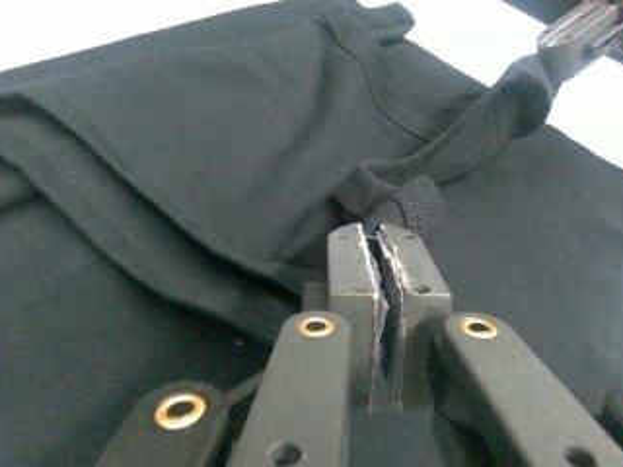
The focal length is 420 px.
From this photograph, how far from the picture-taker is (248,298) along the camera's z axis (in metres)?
0.167

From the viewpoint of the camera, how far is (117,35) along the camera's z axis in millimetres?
259

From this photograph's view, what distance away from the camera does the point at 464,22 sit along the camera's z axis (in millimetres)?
420

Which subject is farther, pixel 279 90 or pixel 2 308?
pixel 279 90

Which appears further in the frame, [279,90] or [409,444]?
[279,90]

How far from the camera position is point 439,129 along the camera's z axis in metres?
0.275

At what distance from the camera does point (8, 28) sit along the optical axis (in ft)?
0.781

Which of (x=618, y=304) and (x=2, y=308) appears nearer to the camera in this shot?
(x=2, y=308)

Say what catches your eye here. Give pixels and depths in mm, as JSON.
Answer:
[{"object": "shirt", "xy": [162, 146], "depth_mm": 203}]

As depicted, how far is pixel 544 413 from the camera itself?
53 millimetres

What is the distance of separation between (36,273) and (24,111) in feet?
0.260

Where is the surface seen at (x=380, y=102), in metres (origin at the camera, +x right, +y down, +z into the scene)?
(0.046, -0.087, 0.277)

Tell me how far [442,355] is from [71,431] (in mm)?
116

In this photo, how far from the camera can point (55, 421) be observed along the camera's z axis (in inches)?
5.06

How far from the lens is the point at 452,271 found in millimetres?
201

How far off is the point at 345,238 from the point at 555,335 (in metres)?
0.133

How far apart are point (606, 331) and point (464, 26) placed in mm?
333

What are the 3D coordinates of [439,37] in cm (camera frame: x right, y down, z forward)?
(11.7, -17.9, 37.8)
